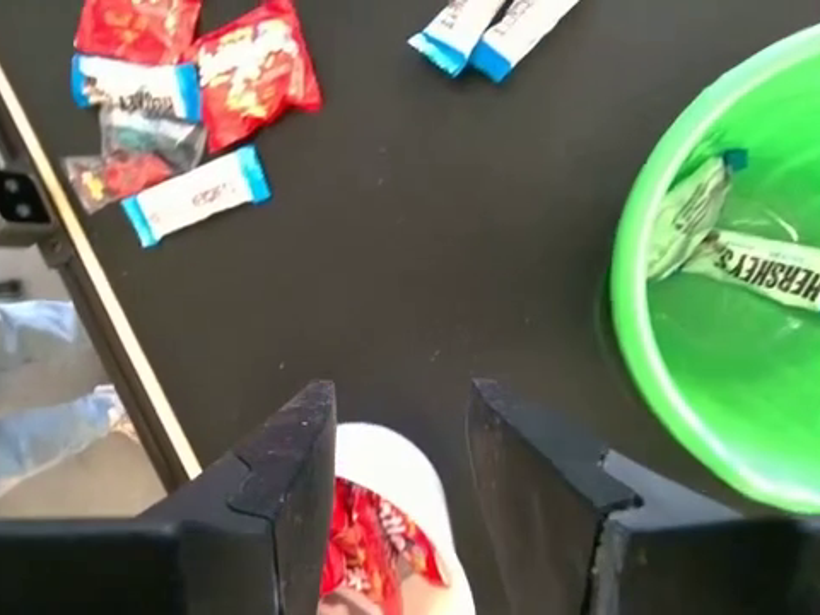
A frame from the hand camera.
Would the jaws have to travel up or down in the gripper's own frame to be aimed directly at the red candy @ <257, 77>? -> up
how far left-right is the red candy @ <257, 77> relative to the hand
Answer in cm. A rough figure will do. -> left 7
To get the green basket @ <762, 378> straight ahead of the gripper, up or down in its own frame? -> down
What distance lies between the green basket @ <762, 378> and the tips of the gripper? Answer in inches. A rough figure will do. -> 11
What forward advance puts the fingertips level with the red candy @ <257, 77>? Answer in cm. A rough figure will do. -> 27
